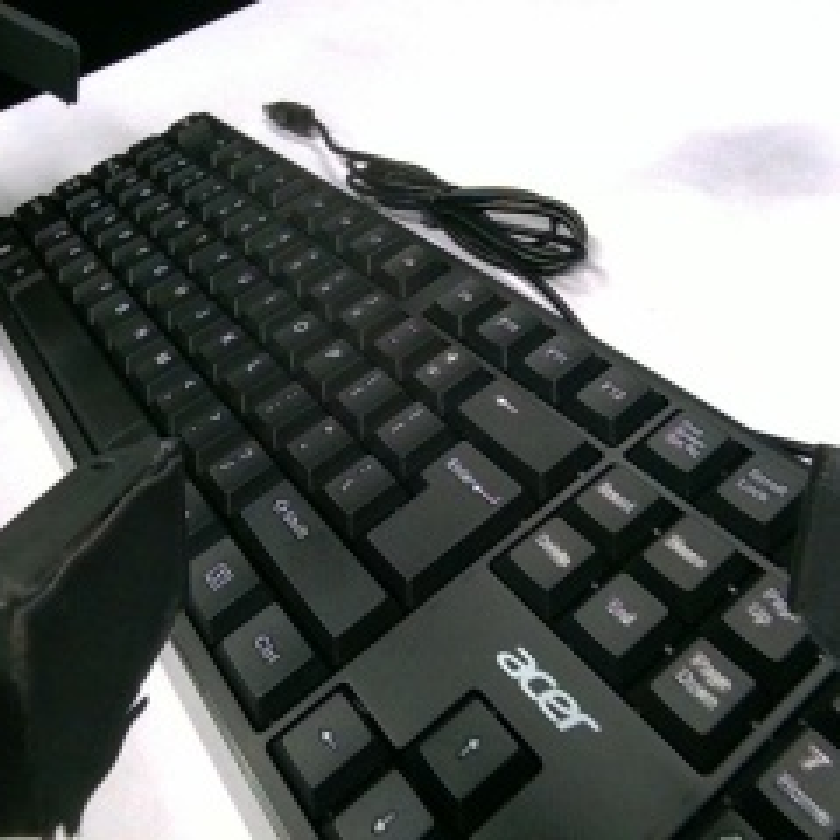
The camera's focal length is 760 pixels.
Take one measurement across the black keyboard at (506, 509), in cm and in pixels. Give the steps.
Physical size ≈ 13.0 cm
Opposite edges: (192, 678), (704, 403)
Size in the image = sqrt((704 - 192)^2 + (678 - 403)^2) = 581 px
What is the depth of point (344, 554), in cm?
17.0
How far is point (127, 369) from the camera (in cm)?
23.7
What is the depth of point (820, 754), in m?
0.12
